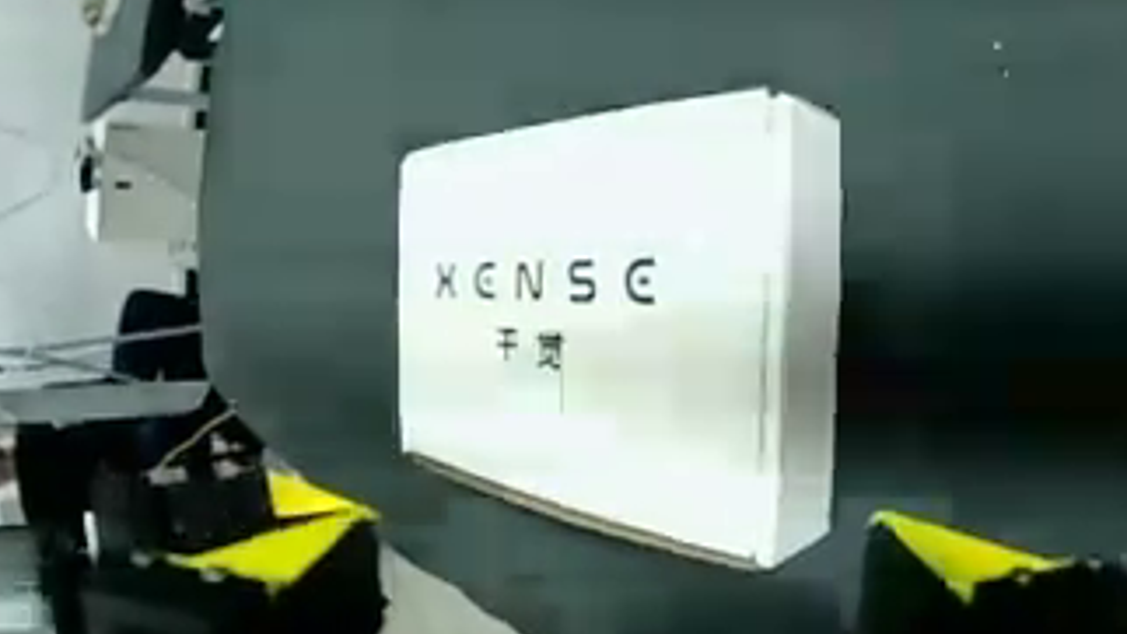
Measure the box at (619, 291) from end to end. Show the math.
True span ≈ 14.9 cm
Edge pixels: (619, 110), (619, 534)
Span in pixels = 534 − 110 = 424 px
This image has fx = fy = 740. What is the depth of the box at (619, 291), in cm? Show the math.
Distance = focal length × true span ÷ span in pixels = 740 × 14.9 ÷ 424 = 26.0 cm
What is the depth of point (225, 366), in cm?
66.4
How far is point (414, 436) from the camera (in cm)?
33.5
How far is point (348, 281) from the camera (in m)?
0.47
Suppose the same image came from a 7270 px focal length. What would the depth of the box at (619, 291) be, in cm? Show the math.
Distance = focal length × true span ÷ span in pixels = 7270 × 14.9 ÷ 424 = 255.5 cm
